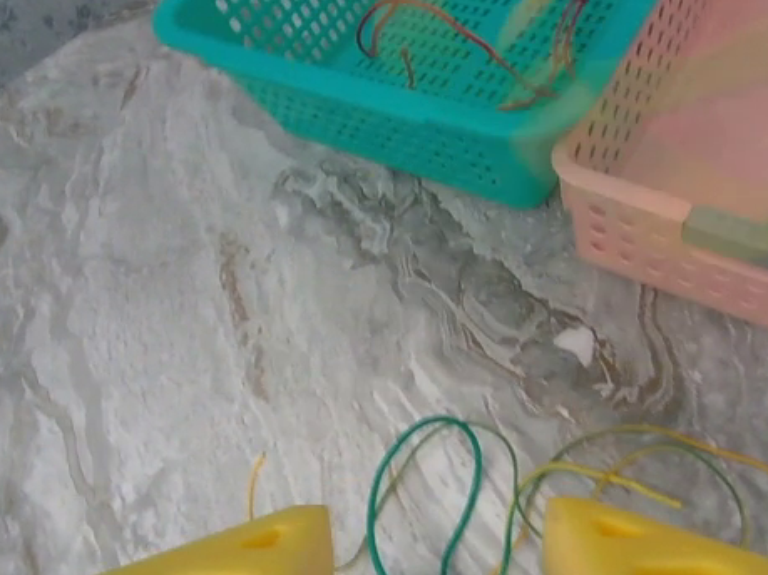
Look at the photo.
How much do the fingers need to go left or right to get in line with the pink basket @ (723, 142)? right: 6.6 inches
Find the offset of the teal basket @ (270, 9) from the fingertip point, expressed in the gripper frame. left: 4.1 inches, then up: 2.1 inches, then forward: 15.3 inches
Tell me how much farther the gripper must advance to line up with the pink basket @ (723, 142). 11.8 inches
